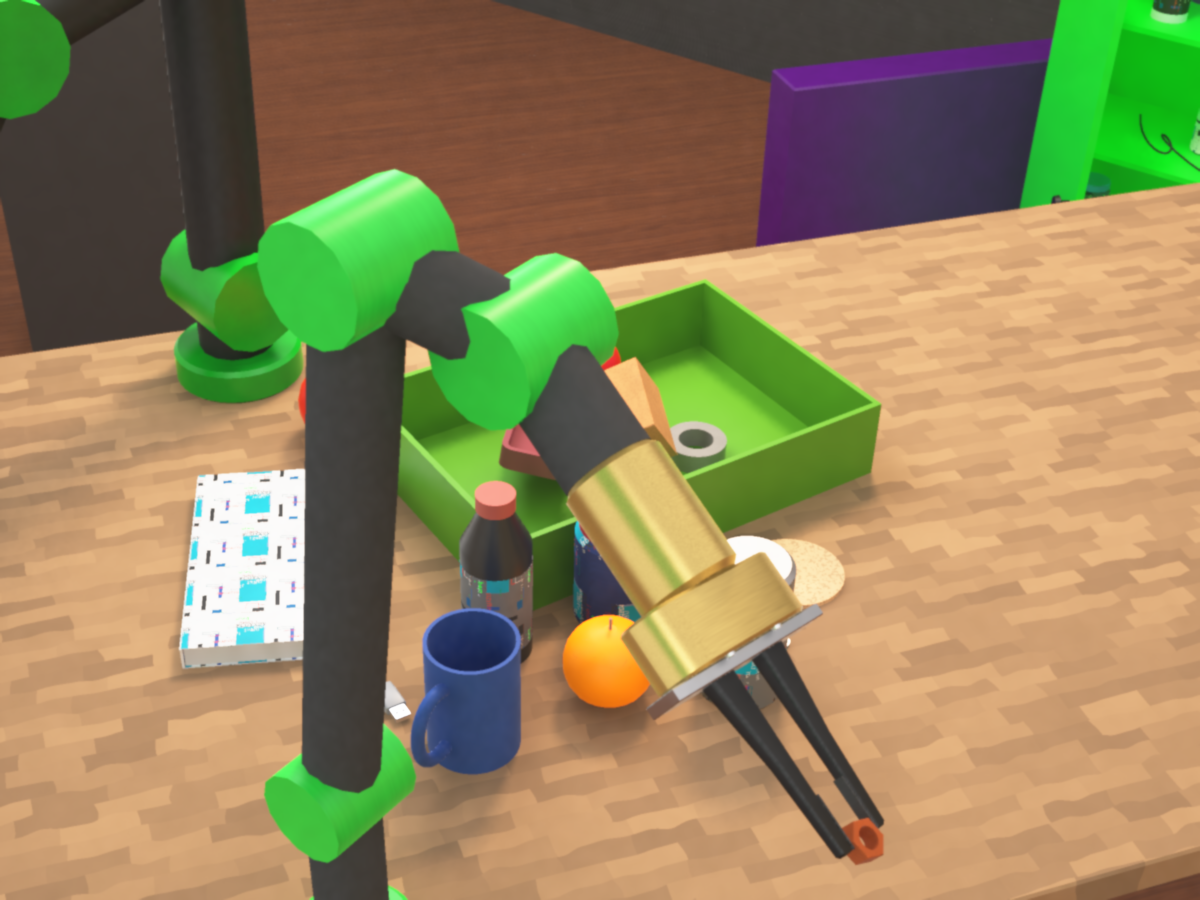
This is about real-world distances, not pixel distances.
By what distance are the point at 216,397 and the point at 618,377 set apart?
0.411 meters

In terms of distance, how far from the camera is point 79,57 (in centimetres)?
285.8

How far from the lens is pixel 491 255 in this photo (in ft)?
11.944

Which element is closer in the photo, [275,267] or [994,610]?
[275,267]

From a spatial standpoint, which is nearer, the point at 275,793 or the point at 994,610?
the point at 275,793

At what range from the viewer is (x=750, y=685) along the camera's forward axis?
1.181 meters

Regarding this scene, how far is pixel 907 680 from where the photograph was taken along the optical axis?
1.234 metres

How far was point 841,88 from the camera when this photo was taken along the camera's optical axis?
3.029 meters

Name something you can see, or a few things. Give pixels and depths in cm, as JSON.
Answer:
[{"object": "mug", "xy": [473, 700], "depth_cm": 110.2}]

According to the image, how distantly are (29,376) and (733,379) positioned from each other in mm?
682

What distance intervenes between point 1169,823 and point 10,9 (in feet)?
3.366

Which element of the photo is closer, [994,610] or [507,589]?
[507,589]

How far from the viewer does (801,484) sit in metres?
1.405

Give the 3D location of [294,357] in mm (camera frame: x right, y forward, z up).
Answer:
(-292, 1534, 88)

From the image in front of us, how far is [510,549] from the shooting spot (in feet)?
3.847

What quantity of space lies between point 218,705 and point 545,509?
1.113 ft

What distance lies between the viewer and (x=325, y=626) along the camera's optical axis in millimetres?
807

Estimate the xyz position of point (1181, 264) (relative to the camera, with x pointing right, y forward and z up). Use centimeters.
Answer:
(65.0, 179.4, 20.7)
